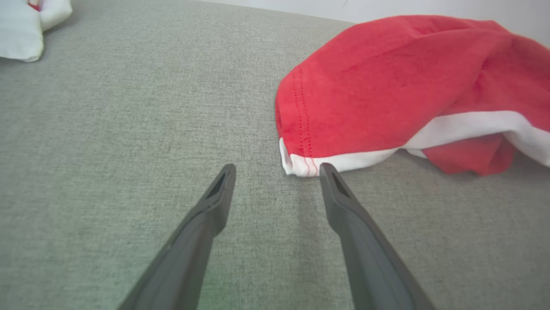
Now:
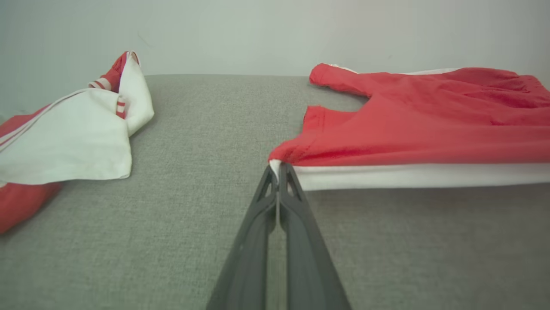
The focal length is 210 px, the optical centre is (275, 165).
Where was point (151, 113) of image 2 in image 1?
[69, 10]
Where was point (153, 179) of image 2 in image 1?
[63, 62]
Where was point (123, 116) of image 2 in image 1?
[37, 9]
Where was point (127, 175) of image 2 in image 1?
[36, 58]
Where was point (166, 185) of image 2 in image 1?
[75, 66]
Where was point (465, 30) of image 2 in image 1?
out of view
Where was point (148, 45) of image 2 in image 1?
out of view
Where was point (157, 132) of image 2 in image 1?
[74, 29]
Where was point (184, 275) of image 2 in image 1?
[82, 130]
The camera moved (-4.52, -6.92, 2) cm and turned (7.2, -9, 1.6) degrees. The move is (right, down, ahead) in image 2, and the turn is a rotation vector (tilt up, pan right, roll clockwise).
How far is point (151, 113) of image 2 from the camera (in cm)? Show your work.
Match in image 1: (69, 10)
Lens distortion: too large to triangulate
Depth by eye ≈ 22.3 cm
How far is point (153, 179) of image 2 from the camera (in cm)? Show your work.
Match in image 1: (63, 62)
Lens distortion: too large to triangulate
Depth by eye ≈ 17.4 cm
